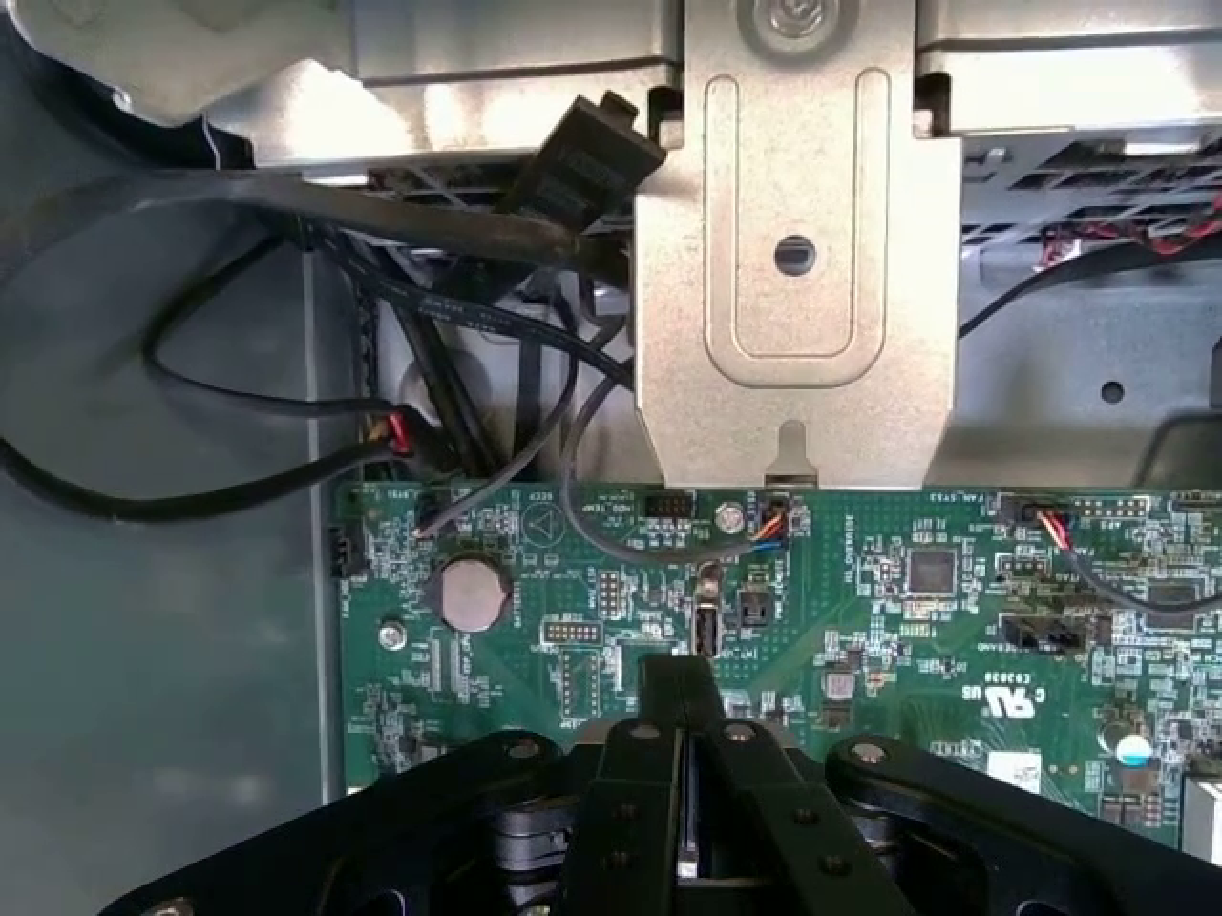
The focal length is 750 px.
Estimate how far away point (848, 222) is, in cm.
11.1
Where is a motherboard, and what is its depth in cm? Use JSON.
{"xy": [927, 619], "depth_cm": 19.4}
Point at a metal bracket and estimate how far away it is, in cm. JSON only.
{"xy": [799, 224], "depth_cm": 11.2}
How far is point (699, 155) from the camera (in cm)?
11.3
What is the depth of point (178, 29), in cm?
8.0
